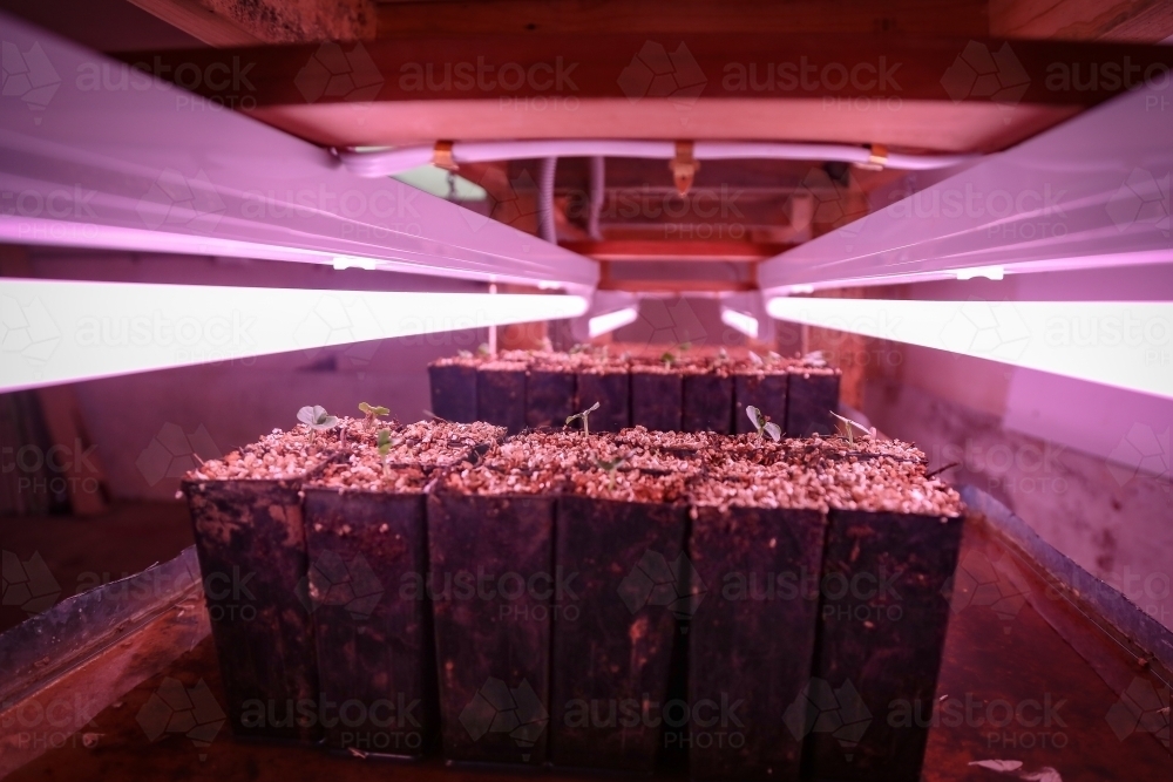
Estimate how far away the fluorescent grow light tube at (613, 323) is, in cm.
129.5
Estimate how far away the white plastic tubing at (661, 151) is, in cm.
33.2
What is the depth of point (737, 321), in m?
1.31
